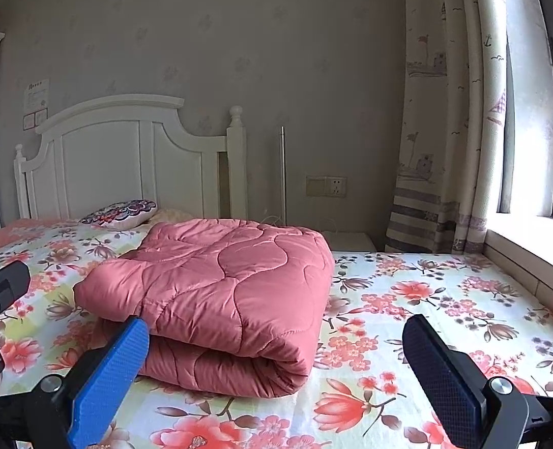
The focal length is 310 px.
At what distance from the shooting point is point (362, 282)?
0.539m

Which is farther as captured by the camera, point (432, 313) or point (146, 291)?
point (432, 313)

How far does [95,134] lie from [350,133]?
4.161 feet

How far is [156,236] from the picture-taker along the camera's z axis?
45.2 centimetres

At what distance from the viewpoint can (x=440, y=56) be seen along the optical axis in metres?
0.868

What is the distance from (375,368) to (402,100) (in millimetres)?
1226

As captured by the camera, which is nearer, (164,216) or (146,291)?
(146,291)

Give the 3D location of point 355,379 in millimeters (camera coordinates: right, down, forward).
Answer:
(85, 165, 298)

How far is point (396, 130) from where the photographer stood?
1.255m

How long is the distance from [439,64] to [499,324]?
89.7 cm

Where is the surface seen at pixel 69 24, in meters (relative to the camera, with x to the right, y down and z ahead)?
(-1.223, -1.204, 1.281)

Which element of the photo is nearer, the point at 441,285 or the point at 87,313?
the point at 87,313

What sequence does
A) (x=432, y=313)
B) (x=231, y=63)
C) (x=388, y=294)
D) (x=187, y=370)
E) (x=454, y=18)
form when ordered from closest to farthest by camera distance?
(x=187, y=370) → (x=432, y=313) → (x=388, y=294) → (x=454, y=18) → (x=231, y=63)

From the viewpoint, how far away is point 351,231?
4.541 ft

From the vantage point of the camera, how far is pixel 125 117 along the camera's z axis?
1361 millimetres

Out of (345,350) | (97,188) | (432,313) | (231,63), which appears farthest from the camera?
(97,188)

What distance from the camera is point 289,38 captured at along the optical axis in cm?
122.1

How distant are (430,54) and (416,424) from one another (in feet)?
3.685

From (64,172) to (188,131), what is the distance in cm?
81.3

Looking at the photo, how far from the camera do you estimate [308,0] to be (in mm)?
1159

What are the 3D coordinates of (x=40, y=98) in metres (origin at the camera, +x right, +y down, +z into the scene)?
(-1.446, -0.786, 1.412)

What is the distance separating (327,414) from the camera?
0.829 feet

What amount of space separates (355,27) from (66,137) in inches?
62.50
